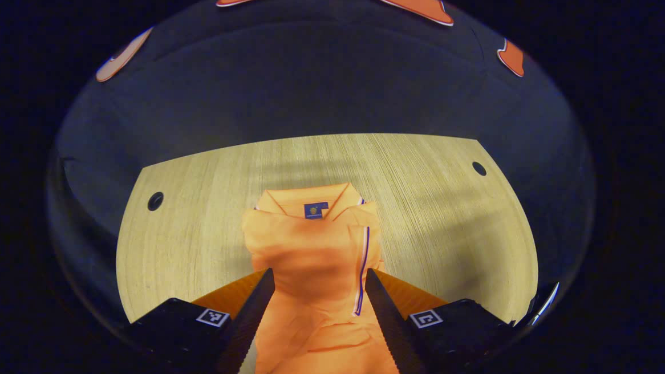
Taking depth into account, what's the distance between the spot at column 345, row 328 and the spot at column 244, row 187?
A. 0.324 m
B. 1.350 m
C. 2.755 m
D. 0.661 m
A. 0.324 m
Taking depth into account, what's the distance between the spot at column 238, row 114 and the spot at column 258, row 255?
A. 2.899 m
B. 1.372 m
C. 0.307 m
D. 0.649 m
C. 0.307 m
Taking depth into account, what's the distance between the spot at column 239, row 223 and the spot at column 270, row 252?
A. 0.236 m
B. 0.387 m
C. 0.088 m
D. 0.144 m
C. 0.088 m
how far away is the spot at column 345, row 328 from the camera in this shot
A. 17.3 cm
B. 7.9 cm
A. 17.3 cm
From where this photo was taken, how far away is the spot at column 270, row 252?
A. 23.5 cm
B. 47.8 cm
A. 23.5 cm
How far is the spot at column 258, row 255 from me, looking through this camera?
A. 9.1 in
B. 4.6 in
A. 9.1 in
